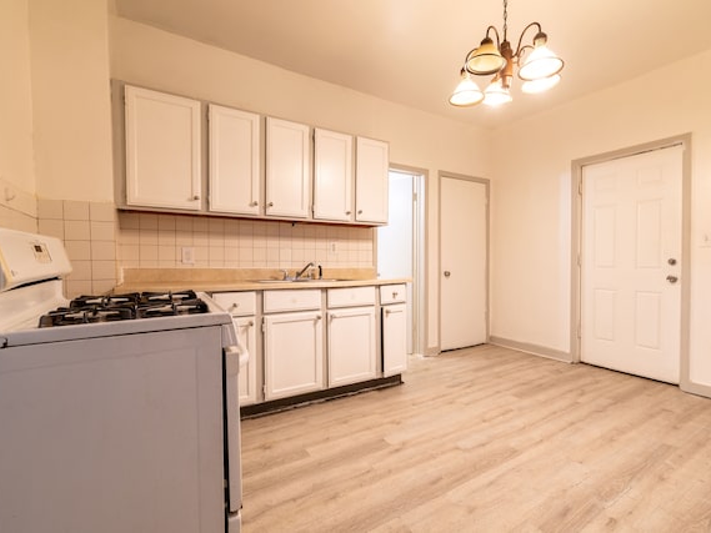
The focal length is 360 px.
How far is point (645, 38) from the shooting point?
2.51 m

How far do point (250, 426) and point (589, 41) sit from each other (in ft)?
11.9

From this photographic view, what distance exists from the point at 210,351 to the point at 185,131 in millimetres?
1946

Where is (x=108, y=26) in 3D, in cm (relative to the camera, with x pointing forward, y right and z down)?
(215, -143, -140)

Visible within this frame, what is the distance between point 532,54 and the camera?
5.37 feet

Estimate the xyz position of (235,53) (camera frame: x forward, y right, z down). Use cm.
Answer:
(287, -94, -169)

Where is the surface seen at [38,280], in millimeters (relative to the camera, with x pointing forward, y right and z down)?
(1234, -1045, 46)

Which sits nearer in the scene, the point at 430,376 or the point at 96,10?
the point at 96,10

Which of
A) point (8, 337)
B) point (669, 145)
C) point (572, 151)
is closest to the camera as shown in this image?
point (8, 337)

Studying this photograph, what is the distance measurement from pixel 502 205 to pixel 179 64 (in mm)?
3555

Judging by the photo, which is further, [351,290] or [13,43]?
[351,290]

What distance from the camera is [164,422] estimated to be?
96 cm

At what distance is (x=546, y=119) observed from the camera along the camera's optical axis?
378cm

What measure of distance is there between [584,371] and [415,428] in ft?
6.83

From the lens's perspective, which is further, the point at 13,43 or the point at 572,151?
the point at 572,151

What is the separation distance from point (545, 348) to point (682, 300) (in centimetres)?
133

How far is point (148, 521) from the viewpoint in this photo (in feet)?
3.11

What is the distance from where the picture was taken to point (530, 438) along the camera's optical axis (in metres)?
2.08

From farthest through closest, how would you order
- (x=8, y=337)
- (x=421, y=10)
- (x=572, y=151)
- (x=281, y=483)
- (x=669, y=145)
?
(x=572, y=151)
(x=669, y=145)
(x=421, y=10)
(x=281, y=483)
(x=8, y=337)

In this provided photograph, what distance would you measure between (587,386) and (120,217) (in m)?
3.81

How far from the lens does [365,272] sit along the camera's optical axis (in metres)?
3.52

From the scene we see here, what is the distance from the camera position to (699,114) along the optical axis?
268cm

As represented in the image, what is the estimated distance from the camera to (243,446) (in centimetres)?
207
